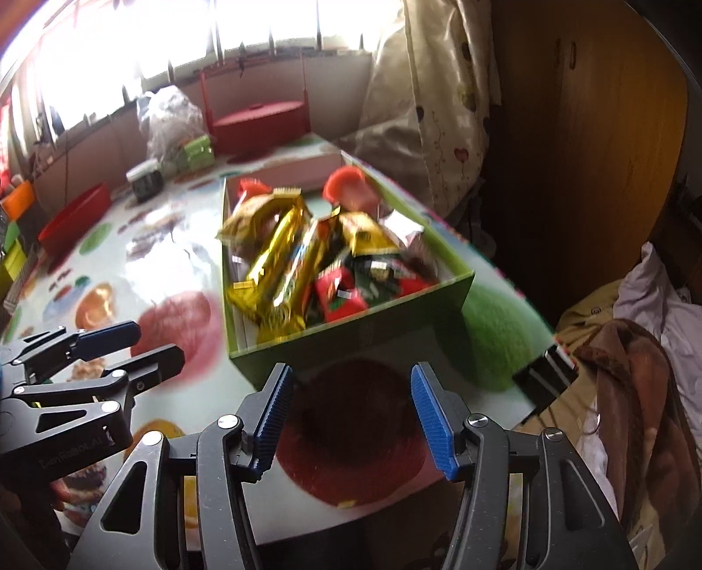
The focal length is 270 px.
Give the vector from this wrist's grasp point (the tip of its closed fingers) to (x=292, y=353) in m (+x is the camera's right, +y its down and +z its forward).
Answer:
(-0.031, -0.008, 0.007)

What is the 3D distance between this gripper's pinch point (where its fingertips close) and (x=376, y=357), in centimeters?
3.2

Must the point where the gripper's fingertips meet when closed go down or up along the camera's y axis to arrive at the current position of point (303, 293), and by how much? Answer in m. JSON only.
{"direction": "up", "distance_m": 0.040}

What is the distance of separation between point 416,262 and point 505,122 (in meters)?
0.820

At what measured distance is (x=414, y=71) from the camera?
0.477 metres

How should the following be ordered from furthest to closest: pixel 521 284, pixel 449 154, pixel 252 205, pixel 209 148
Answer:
pixel 521 284, pixel 449 154, pixel 209 148, pixel 252 205

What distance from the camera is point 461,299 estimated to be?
0.165 m

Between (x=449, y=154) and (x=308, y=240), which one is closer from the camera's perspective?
(x=308, y=240)

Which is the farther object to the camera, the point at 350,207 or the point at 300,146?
the point at 300,146

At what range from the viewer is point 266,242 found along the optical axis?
193 mm

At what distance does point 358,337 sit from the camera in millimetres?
148

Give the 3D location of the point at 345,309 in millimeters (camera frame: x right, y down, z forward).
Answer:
(-2, 6, 151)

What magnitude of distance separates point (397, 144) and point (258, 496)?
2.355 feet

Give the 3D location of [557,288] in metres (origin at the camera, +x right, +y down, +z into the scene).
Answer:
(0.701, -0.032, 0.713)

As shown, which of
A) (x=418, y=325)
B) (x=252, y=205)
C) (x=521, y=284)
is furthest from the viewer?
(x=521, y=284)

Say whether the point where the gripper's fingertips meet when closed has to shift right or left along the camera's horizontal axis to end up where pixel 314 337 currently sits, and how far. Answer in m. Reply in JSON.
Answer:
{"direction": "left", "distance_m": 0.019}

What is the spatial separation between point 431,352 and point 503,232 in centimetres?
88.0

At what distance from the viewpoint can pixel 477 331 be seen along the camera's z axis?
0.543 feet

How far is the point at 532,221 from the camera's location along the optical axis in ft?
2.356

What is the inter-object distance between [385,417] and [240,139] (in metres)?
0.539

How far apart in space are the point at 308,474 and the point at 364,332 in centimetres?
8.3

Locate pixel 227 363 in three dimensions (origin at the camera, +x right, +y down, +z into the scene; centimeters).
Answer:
(-8.0, 4.2, 15.9)

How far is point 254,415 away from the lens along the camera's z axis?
7.9cm

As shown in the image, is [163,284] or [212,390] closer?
[212,390]

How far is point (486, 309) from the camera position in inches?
6.95

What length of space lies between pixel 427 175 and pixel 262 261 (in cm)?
55.5

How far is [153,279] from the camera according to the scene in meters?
0.217
